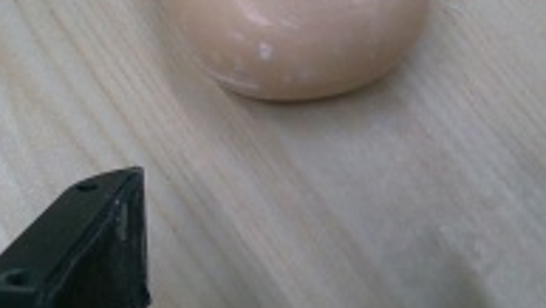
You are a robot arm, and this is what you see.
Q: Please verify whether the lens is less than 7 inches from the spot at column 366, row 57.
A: yes
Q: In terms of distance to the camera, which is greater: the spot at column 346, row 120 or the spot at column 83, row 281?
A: the spot at column 346, row 120
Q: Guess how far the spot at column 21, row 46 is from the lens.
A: 5.5 inches
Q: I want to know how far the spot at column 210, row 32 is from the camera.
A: 4.6 inches
